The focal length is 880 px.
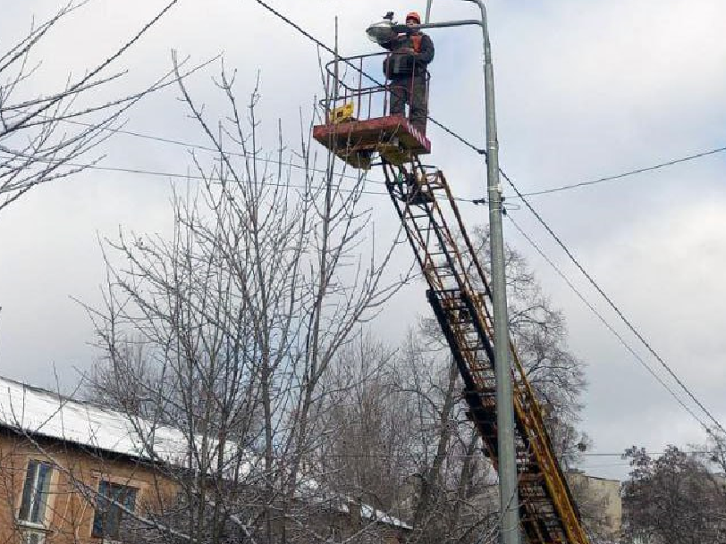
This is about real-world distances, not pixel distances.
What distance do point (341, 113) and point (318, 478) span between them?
6278 mm

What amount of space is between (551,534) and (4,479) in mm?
10792

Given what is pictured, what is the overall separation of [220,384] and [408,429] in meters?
19.2

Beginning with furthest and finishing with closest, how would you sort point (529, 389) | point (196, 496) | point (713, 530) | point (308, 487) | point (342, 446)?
point (713, 530)
point (529, 389)
point (342, 446)
point (308, 487)
point (196, 496)

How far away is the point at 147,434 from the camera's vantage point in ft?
19.3

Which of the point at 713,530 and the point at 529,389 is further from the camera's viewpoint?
the point at 713,530

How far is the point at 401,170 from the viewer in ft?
42.2

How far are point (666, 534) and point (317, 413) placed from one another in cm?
5027

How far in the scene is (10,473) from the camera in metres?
7.13

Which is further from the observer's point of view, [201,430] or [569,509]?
[569,509]

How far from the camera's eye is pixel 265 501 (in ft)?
17.9

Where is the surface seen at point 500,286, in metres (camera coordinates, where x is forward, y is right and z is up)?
(8.14, 1.28, -0.13)

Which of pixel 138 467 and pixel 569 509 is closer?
pixel 138 467

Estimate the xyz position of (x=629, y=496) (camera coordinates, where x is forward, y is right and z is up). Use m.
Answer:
(54.82, 16.76, -14.09)

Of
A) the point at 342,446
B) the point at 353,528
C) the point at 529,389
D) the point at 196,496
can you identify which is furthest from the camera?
the point at 529,389

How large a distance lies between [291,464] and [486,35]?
5.49 m

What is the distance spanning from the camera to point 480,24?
9257mm

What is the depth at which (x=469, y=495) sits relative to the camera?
22.8 meters

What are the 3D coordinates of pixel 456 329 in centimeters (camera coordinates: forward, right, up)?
(1412, 151, -92)

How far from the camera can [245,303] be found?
5.56 metres

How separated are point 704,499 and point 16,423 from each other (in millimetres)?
48858

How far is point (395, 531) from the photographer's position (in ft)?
44.5

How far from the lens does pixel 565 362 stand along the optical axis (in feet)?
98.2
